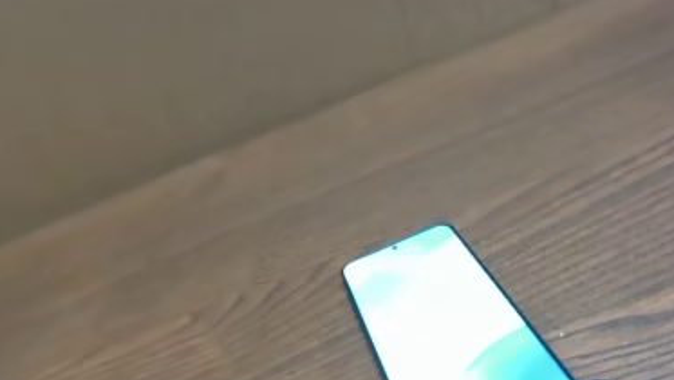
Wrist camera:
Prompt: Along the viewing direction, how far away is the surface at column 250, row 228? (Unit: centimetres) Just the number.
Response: 46.5

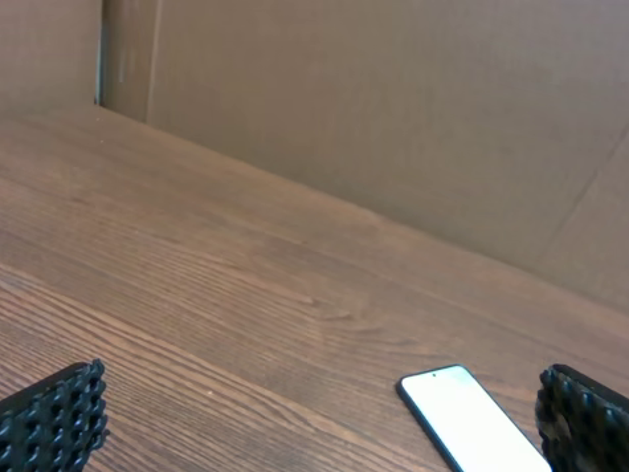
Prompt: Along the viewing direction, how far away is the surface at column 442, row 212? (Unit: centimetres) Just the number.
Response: 60.6

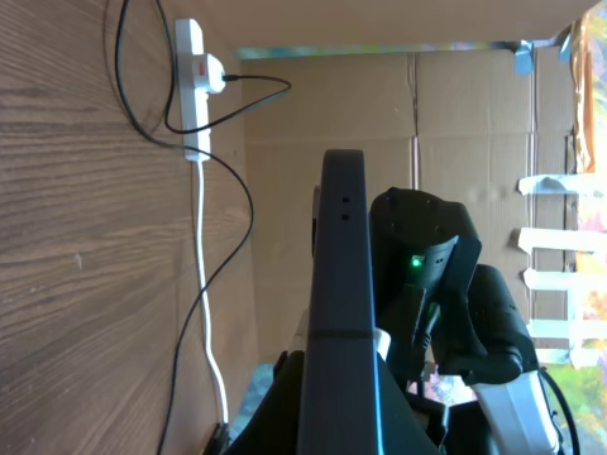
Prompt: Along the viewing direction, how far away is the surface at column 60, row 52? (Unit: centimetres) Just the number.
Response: 34.2

